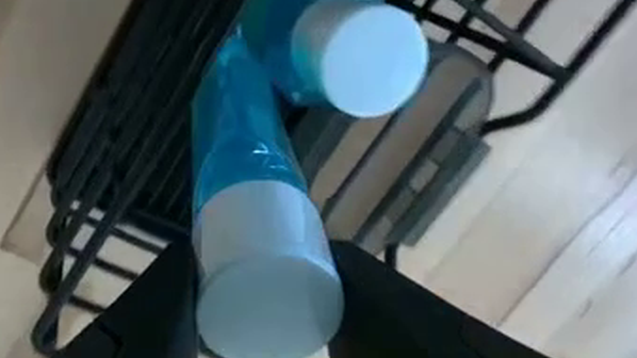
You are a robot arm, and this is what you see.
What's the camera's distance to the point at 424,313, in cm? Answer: 8.0 centimeters or so.
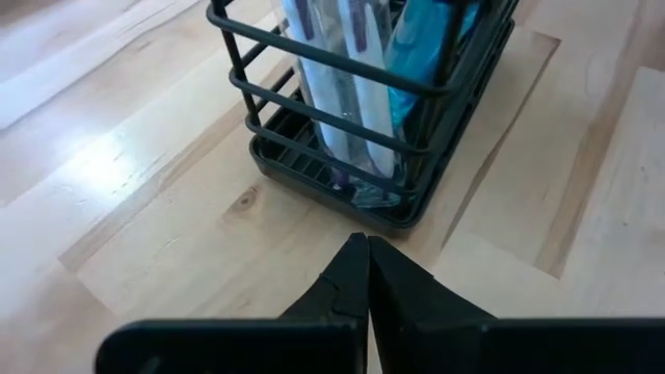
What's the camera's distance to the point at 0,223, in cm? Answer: 16.7 centimeters or so.
